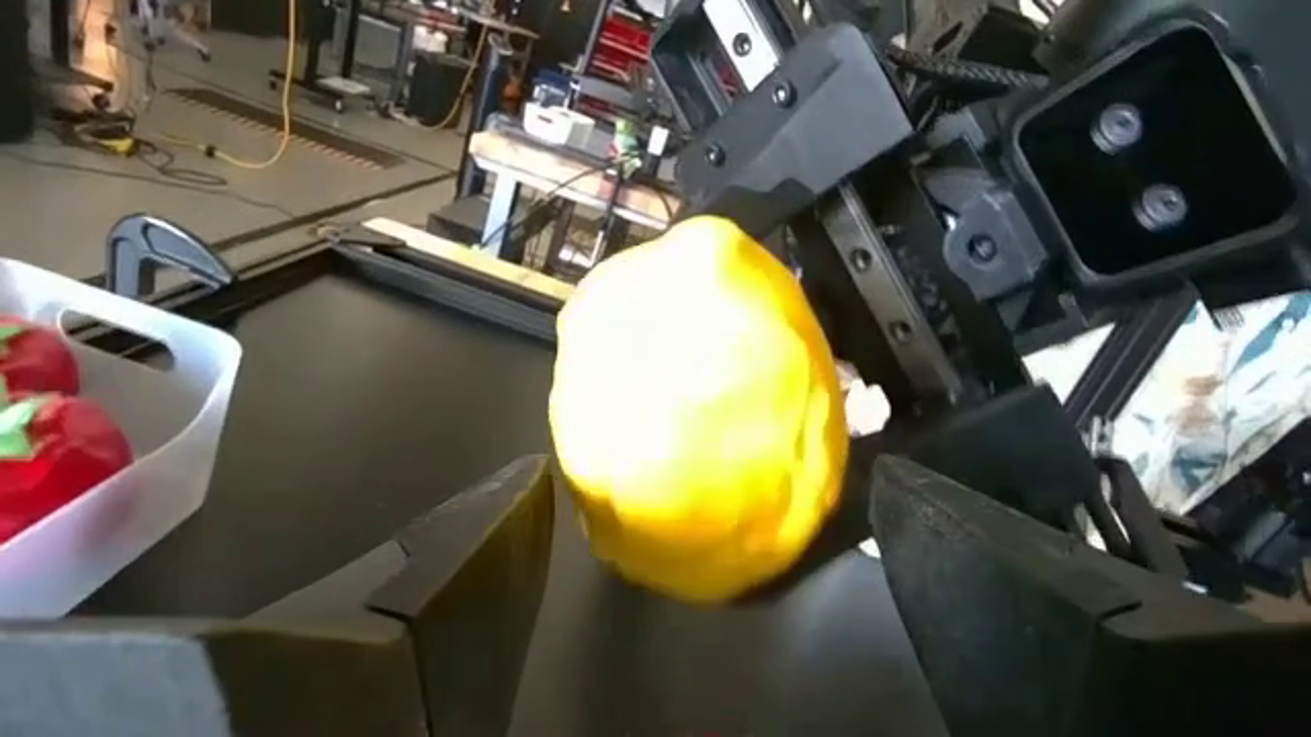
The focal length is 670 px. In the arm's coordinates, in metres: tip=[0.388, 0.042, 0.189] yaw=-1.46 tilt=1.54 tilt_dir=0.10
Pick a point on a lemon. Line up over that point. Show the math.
Lemon: at (699, 410)
Where the gripper would land: (721, 489)
Error right in the image ≈ -0.009 m
Error up in the image ≈ -0.005 m, after correcting for the viewing angle (in raw pixels, the point is above the landing spot)
Image right, in the arm's axes = (cos(yaw), sin(yaw)) = (cos(-1.46), sin(-1.46)) = (0.111, -0.994)
Image up, in the arm's axes = (-sin(yaw), cos(yaw)) = (0.994, 0.111)
Move = error right × image right + error up × image up = -0.009 × (0.111, -0.994) + (-0.005) × (0.994, 0.111) = (-0.006, 0.008) m
Goal = tip + move = (0.388, 0.042) + (-0.006, 0.008) = (0.382, 0.050) m
Length of the move = √((-0.006)² + 0.008²) = 0.010 m
Already lined up (within 0.02 m)? 0.010 < 0.02, so yes
